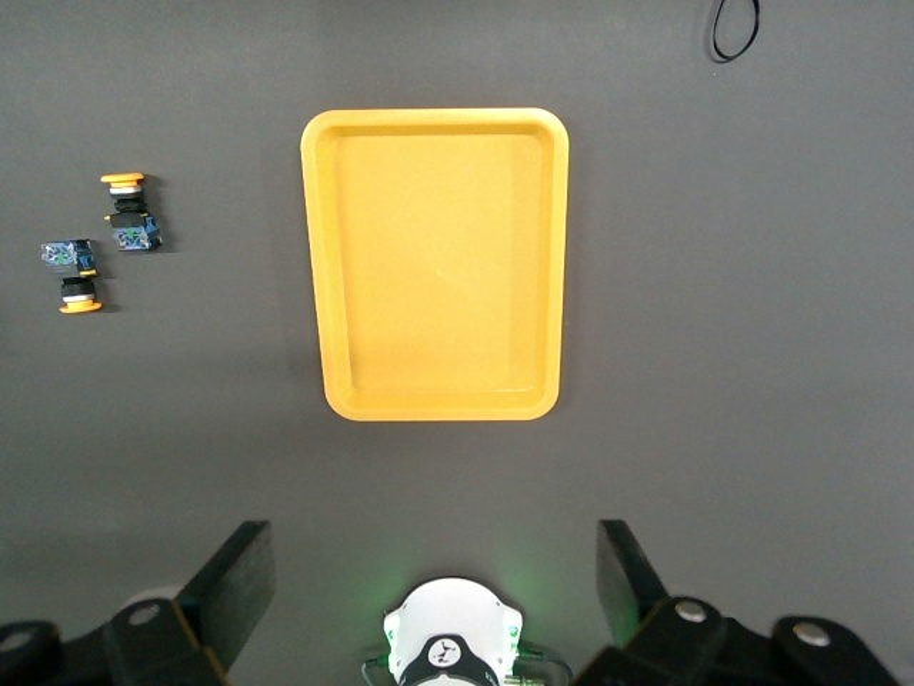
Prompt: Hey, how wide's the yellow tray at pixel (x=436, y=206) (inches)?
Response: My estimate is 10.5 inches.

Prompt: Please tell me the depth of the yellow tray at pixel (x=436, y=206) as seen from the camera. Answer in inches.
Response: 23.2 inches.

